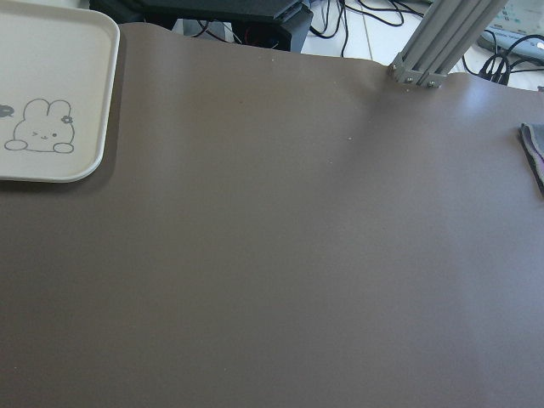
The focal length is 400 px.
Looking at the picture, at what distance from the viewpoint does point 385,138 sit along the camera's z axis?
1.554 ft

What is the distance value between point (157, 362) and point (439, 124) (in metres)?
0.425

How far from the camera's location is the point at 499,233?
0.450 meters

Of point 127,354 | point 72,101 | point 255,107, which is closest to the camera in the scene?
point 127,354

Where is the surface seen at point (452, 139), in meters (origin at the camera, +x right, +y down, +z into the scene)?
(0.227, -0.084, 0.498)

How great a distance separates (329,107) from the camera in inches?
18.74

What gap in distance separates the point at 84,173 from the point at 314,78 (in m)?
0.290

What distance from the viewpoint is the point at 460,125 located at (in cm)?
51.2

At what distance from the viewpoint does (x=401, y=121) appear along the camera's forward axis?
1.615 ft

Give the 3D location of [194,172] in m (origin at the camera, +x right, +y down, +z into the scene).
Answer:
(-0.079, -0.035, 0.399)

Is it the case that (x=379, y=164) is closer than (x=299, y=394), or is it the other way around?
(x=299, y=394)

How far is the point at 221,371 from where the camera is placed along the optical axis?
12.78 inches

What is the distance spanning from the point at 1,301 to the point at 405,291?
357 mm

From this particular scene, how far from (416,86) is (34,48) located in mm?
458

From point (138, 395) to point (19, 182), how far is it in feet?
0.708

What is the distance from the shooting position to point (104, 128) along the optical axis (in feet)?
1.277

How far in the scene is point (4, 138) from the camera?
0.370 meters

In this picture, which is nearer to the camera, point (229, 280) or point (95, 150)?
point (229, 280)

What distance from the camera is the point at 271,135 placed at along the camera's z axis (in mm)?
440

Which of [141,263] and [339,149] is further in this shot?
[339,149]

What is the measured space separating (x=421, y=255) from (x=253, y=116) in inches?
9.30

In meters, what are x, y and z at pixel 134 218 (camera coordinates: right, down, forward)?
(-0.127, 0.012, 0.365)

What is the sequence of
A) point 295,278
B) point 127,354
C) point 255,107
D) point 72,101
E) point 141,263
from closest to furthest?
point 127,354 < point 141,263 < point 295,278 < point 72,101 < point 255,107
